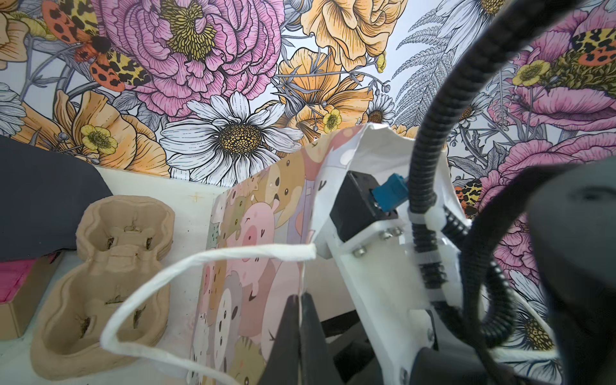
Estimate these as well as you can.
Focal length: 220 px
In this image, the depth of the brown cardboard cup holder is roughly 13 inches.
